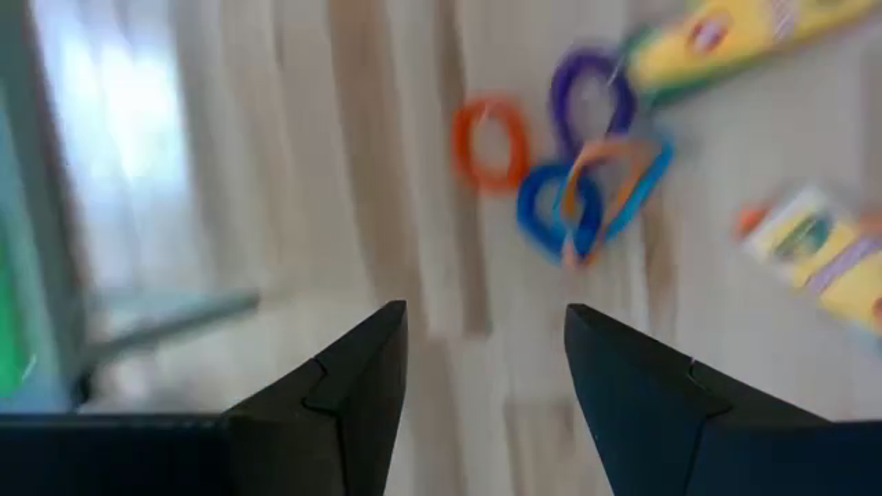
fingertips to the yellow crayon pack seen at (809,240) along approach axis (millimetres): 93
the yellow crayon pack seen at (809,240) lateral side: right
